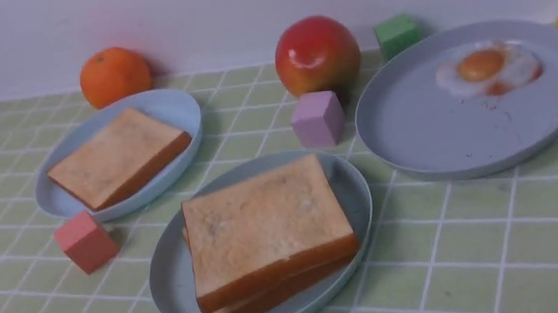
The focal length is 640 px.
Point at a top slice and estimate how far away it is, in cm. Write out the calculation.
Location: (268, 229)
Edge pixels: (192, 259), (336, 199)
Size in the image = √((336 - 192)² + (259 - 199)²) = 156 px
True size ≈ 11.2 cm
Distance = focal length × true size / size in the image = 640 × 11.2 / 156 = 45.9 cm
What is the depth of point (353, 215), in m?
0.495
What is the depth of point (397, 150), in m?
0.530
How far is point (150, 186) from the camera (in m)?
0.595
